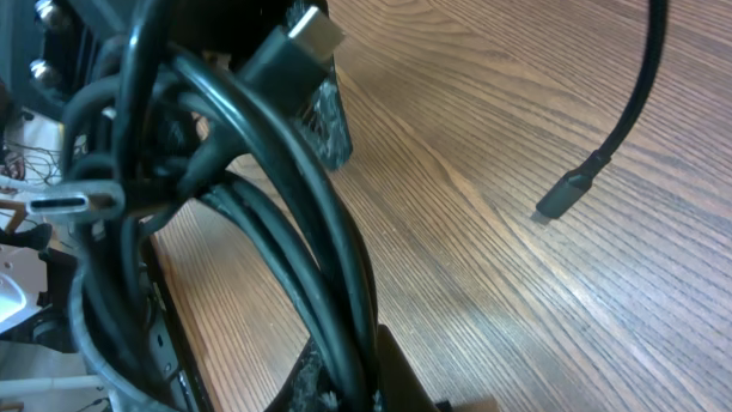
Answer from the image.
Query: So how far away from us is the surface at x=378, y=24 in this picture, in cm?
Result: 47.9
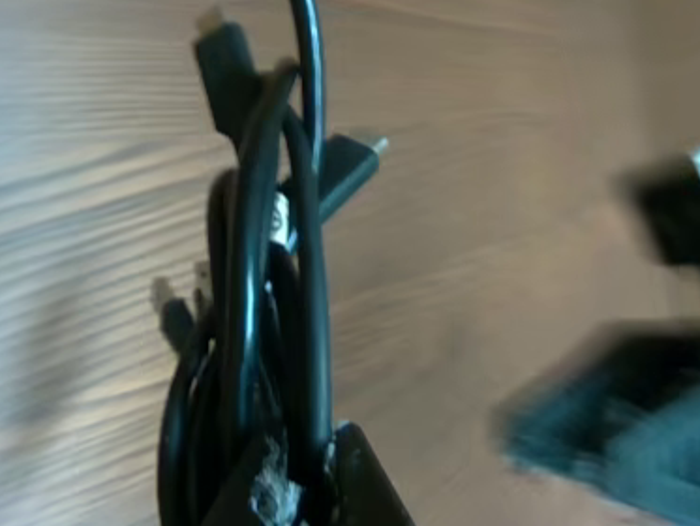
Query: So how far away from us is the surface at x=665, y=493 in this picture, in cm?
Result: 15.9
